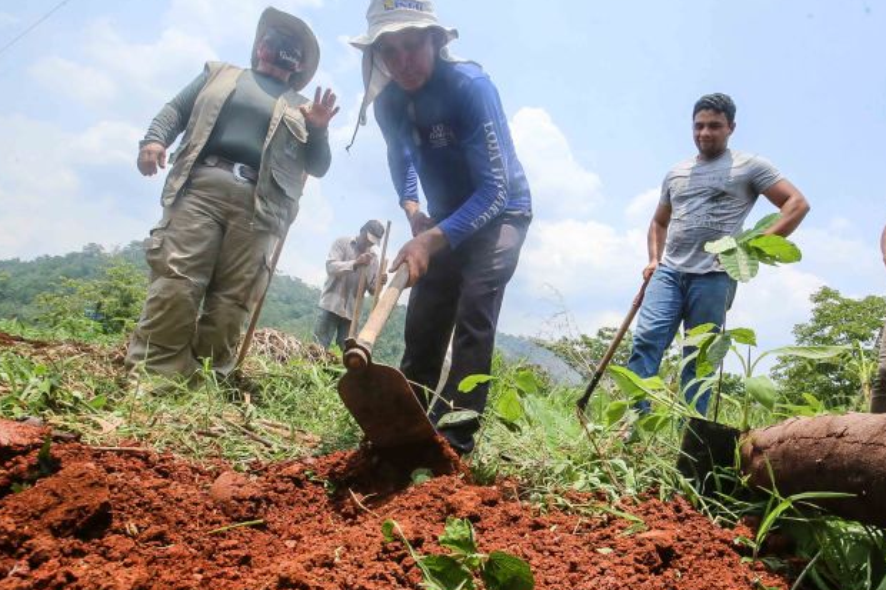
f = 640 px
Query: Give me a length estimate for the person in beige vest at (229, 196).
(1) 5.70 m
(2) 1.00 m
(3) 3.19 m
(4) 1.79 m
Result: 4
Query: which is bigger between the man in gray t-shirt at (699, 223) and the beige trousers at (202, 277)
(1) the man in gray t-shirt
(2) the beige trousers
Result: 1
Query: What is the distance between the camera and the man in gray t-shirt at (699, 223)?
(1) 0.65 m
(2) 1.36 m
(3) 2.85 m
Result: 3
